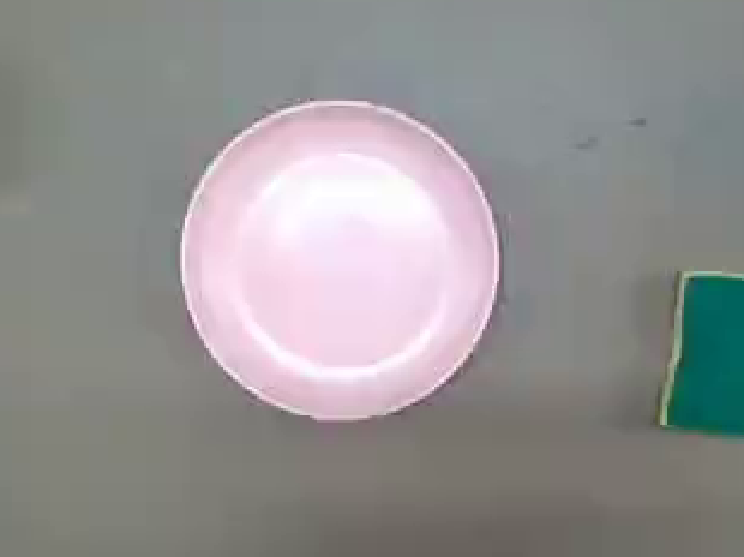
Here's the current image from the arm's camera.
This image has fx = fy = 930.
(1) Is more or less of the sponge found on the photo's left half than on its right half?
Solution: less
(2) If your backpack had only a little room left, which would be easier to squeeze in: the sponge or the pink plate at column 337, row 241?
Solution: the sponge
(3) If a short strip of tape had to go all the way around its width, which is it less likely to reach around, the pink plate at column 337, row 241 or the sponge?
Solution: the pink plate
